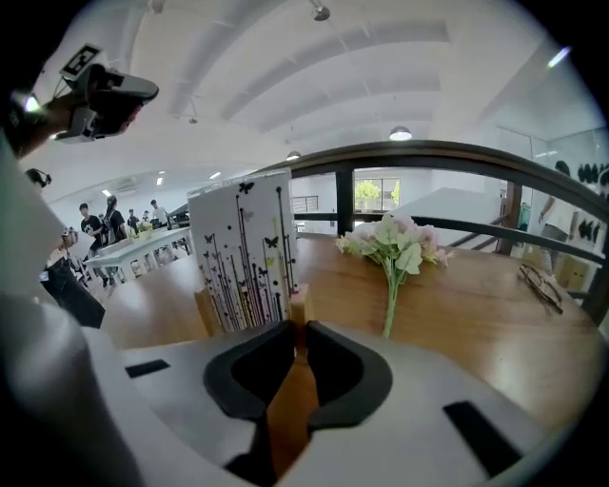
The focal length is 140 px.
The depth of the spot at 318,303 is 172 millimetres.
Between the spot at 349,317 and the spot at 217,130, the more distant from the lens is the spot at 217,130.
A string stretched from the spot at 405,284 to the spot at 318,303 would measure 126 millimetres.
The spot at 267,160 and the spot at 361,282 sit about 5736 millimetres from each other.
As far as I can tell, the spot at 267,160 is 4721 millimetres from the camera.
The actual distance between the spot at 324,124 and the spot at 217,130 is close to 3412 millimetres.
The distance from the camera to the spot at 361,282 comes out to 196 millimetres.
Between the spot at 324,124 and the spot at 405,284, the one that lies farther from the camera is the spot at 324,124.
